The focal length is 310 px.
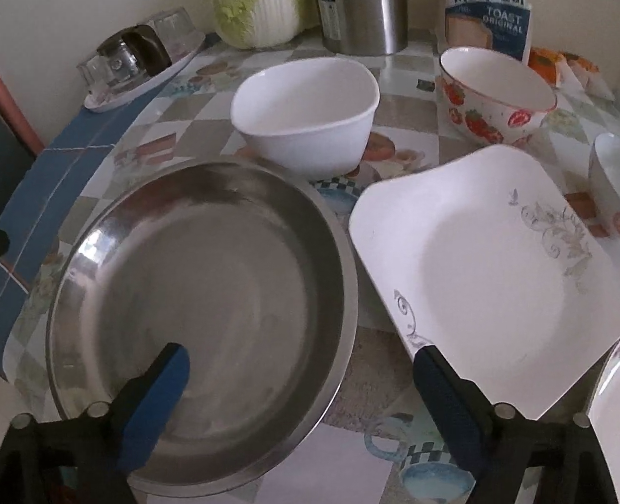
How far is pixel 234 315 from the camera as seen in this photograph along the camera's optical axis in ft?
0.62

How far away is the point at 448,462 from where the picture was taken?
0.414 feet

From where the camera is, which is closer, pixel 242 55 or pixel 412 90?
pixel 412 90

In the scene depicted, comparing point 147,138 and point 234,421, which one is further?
point 147,138

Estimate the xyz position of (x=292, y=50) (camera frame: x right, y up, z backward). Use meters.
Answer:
(-0.023, 0.300, -0.383)

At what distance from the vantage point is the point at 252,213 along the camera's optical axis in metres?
0.23

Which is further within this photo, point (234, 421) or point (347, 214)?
point (347, 214)

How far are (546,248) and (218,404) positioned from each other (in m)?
0.24

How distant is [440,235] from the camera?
0.19m

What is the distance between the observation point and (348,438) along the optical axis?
5.64 inches

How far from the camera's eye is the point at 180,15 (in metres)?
0.41

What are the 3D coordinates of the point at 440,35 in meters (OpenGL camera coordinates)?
(0.180, 0.296, -0.313)

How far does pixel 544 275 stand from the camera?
16.4 cm

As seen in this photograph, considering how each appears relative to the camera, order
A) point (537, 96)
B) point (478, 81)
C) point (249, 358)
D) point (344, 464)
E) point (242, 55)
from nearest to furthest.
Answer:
1. point (344, 464)
2. point (249, 358)
3. point (537, 96)
4. point (478, 81)
5. point (242, 55)

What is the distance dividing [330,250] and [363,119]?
88 millimetres

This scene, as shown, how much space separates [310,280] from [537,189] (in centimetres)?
18.4

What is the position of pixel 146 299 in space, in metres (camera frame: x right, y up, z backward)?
(-0.123, -0.035, -0.205)

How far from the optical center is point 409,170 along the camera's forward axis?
0.23 meters

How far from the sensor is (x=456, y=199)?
19.7 centimetres

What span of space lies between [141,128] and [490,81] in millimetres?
420

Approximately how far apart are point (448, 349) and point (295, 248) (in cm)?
11.7

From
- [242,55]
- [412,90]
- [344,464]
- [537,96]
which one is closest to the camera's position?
[344,464]

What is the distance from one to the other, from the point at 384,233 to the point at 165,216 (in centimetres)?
18.0
